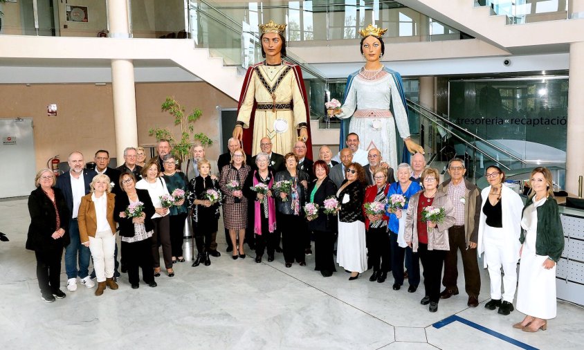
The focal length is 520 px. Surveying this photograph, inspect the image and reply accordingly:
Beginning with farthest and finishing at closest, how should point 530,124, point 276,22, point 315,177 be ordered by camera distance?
point 530,124 → point 276,22 → point 315,177

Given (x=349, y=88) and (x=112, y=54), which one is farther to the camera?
(x=112, y=54)

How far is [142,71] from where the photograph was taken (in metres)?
11.7

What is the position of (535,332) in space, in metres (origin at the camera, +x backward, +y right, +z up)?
(-4.75, 2.24, -1.45)

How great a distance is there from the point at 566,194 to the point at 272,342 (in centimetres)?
388

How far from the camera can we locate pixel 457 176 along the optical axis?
5.34m

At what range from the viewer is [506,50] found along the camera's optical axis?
1082cm

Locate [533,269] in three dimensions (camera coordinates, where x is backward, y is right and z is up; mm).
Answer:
(-4715, 2210, -863)

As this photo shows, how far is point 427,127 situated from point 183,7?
17.9ft

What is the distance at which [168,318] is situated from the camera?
520cm

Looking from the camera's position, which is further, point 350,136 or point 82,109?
point 82,109

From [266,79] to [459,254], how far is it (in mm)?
3778

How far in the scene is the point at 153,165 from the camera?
624 cm

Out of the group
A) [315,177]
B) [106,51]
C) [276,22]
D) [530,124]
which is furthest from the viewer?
[530,124]

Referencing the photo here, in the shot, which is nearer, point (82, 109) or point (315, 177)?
point (315, 177)

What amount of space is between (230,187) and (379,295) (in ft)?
7.68

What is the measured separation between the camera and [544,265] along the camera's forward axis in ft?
15.1

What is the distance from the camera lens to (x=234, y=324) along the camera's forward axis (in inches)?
198

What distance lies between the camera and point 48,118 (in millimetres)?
13156

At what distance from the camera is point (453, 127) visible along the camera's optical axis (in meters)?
11.1

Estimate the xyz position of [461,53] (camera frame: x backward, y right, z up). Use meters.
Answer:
(-11.55, 3.80, 2.72)

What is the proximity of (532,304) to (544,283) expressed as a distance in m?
0.22

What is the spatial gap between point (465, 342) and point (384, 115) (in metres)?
3.63
